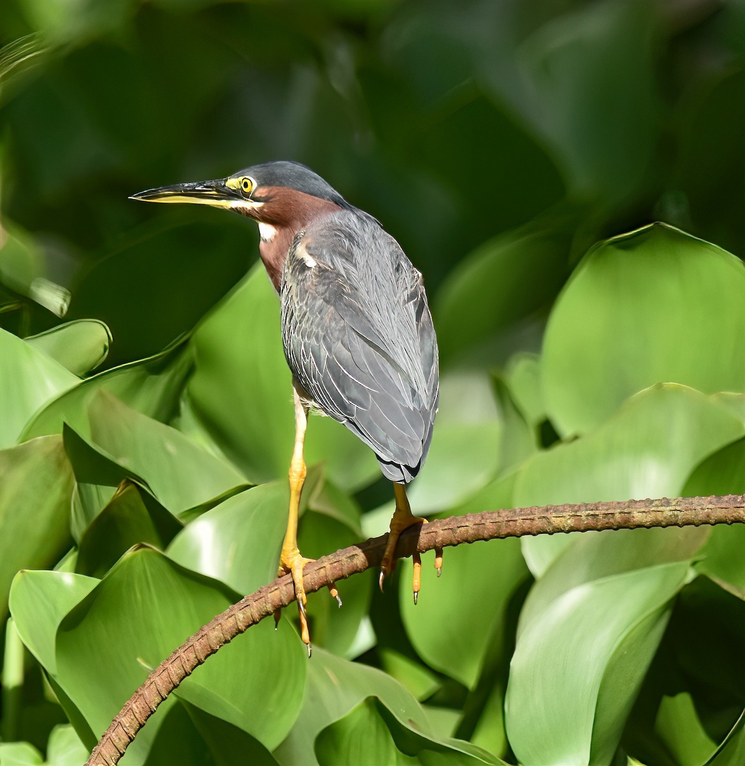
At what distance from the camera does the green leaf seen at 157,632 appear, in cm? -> The green leaf seen at 157,632 sits about 82.6 cm away.
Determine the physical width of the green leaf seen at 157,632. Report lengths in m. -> It measures about 0.143 m.
